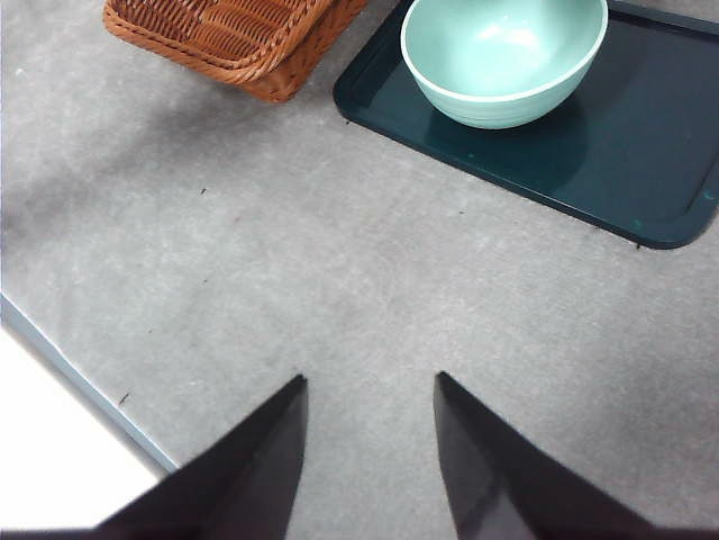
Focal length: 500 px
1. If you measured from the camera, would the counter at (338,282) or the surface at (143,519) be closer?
Closer: the surface at (143,519)
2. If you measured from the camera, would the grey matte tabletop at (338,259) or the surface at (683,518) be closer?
Closer: the surface at (683,518)
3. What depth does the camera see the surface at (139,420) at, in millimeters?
Around 322 mm.
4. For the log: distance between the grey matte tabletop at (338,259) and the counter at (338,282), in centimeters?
Estimated: 1.7 cm.
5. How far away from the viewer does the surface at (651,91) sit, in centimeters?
It's roughly 32.4 cm from the lens.
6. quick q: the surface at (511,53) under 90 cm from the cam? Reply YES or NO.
YES
